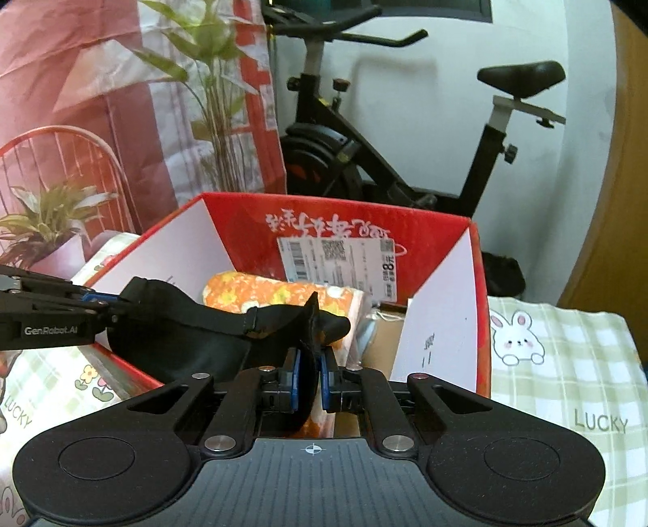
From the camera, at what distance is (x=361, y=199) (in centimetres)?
99.0

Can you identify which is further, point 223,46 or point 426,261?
point 223,46

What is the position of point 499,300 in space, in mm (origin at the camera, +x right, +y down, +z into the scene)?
(254, 23, 348)

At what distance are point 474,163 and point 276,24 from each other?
0.715 metres

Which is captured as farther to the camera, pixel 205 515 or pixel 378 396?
pixel 378 396

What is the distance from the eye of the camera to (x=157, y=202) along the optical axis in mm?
651

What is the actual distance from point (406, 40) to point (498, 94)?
358 mm

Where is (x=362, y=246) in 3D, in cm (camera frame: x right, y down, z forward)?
(5.3, -3.7, 30.2)

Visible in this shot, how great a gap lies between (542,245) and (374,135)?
0.778 meters

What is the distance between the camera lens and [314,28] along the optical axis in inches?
20.26

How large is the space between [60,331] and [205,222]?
0.258 m

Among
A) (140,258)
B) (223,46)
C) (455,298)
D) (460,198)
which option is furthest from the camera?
(460,198)

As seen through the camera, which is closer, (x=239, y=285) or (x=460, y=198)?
(x=239, y=285)

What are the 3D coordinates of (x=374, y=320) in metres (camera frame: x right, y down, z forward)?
(0.070, 0.041, 0.326)

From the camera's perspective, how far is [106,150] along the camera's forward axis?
48.8cm

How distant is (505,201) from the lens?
928 mm

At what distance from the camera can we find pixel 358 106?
1045 millimetres

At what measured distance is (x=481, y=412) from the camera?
60mm

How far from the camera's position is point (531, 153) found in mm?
764

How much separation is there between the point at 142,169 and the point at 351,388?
69.6 cm

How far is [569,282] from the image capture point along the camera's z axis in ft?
1.482

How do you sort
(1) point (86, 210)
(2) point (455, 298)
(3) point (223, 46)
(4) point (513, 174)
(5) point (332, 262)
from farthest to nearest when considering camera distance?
1. (4) point (513, 174)
2. (3) point (223, 46)
3. (1) point (86, 210)
4. (5) point (332, 262)
5. (2) point (455, 298)

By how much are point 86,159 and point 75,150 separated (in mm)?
35
